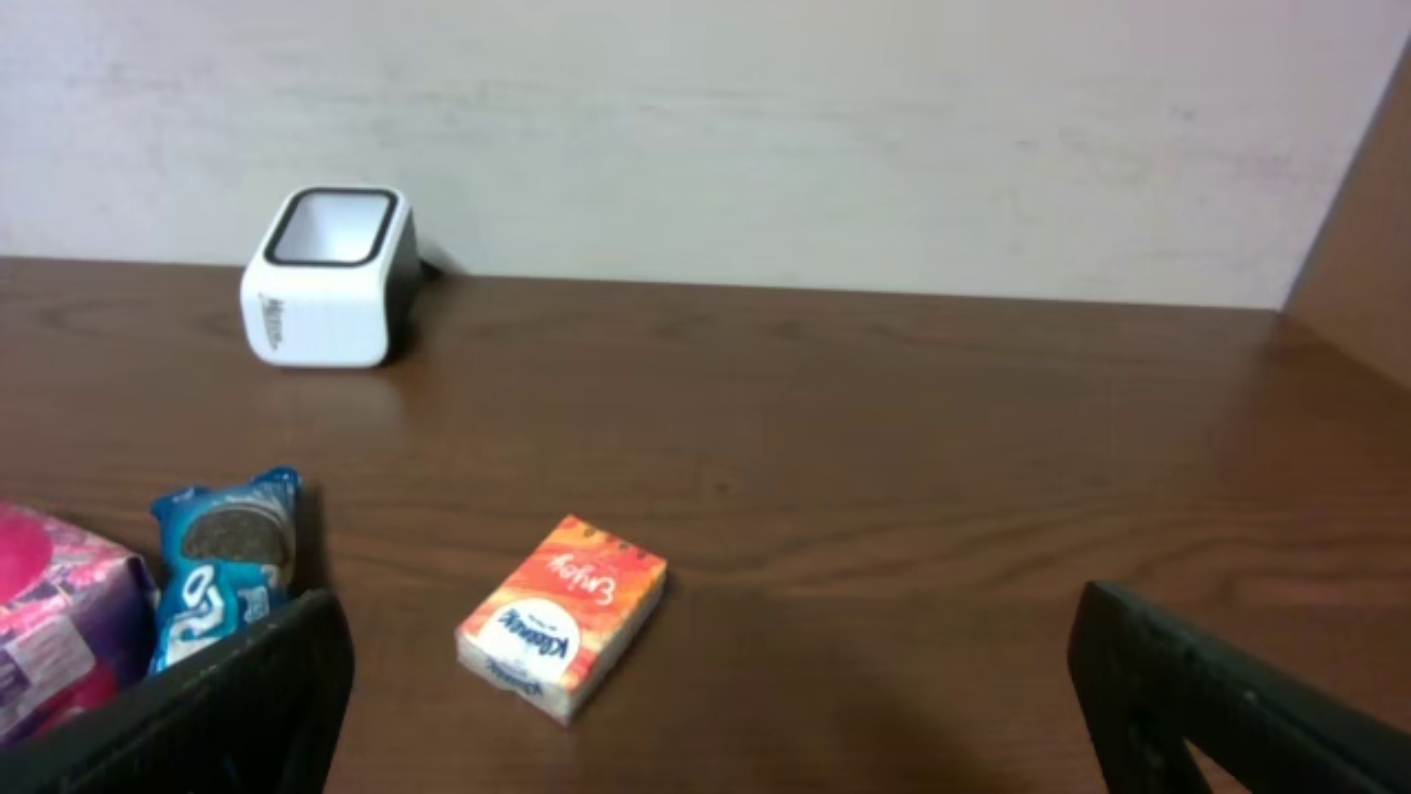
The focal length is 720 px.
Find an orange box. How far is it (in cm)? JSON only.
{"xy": [561, 614], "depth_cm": 26.8}
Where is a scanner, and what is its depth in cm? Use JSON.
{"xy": [331, 279], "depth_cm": 42.7}
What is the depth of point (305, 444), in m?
0.393
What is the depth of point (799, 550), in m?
0.341
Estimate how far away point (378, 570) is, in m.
0.317
